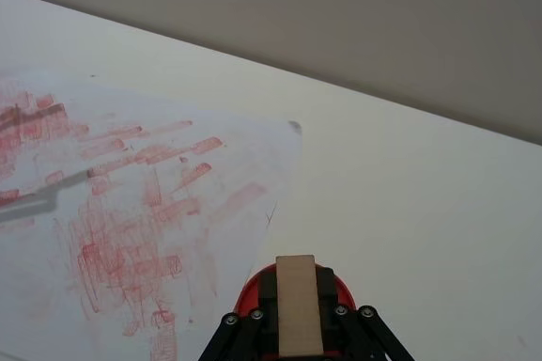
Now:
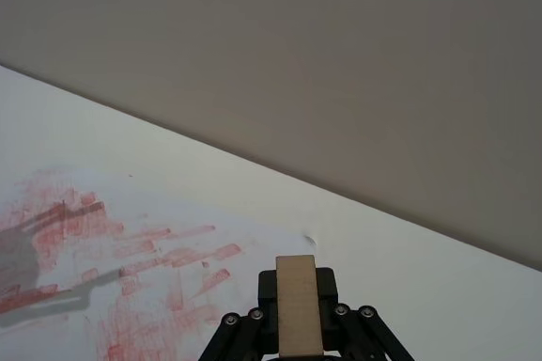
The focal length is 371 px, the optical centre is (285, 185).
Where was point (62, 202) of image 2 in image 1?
[15, 106]
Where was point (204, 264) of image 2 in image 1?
[182, 159]
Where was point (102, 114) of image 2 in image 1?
[53, 13]
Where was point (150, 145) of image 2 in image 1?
[112, 43]
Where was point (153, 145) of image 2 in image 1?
[115, 43]
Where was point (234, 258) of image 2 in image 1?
[215, 151]
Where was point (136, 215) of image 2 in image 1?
[102, 115]
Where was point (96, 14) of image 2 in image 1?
out of view
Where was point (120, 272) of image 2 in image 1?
[89, 172]
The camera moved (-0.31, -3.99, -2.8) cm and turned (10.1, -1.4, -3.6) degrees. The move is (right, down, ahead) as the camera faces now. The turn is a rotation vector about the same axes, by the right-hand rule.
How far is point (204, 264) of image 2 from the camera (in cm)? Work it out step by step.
In image 1: (182, 159)
Lens distortion: small
Corrected for the turn = (182, 159) rotated by (-10.1, 1.4, 3.6) degrees = (191, 218)
Disparity in y = 218 - 264 = -46 px
Pixels from centre = 218 - 185 = 33 px
Depth = (focal length × move down - pixels from centre × move ahead) / disparity = (371 × (-3.99) - 33 × (-2.8)) / (-46) = (-1480.29 - (-92.4)) / (-46) = -1387.89 / (-46) = 30.2 cm
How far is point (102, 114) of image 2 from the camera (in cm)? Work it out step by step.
In image 1: (53, 13)
Lens distortion: small
Corrected for the turn = (53, 13) rotated by (-10.1, 1.4, 3.6) degrees = (88, 76)
Disparity in y = 76 - 114 = -38 px
Pixels from centre = 76 - 185 = -109 px
Depth = (focal length × move down - pixels from centre × move ahead) / disparity = (371 × (-3.99) - (-109) × (-2.8)) / (-38) = (-1480.29 - 305.2) / (-38) = -1785.49 / (-38) = 47.0 cm
